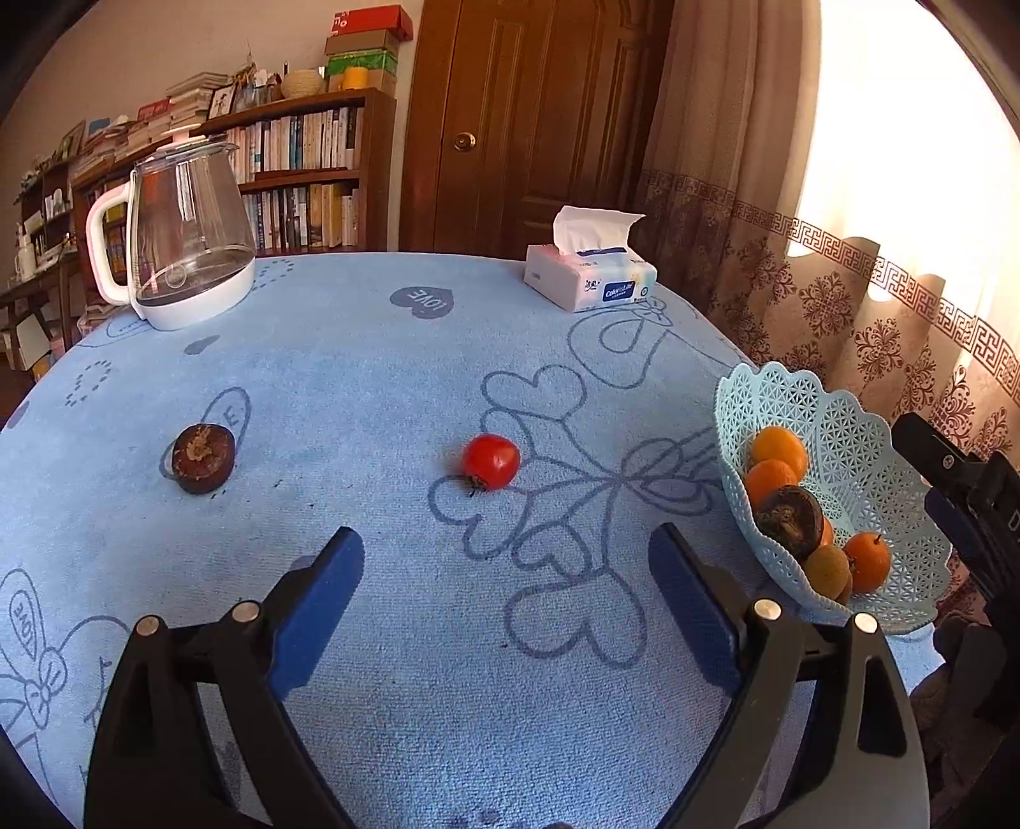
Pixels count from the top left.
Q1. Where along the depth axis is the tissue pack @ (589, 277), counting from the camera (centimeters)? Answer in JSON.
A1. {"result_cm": 36.3}

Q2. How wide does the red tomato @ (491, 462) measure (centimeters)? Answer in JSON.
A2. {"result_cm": 3.0}

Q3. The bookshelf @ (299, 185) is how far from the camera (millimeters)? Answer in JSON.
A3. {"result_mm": 963}

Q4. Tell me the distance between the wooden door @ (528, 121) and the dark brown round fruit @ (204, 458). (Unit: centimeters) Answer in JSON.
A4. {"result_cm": 134.8}

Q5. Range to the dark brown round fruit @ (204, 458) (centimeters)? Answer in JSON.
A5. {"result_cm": 16.0}

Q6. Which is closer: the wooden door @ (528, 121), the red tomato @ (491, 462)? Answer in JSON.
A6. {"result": "red tomato"}

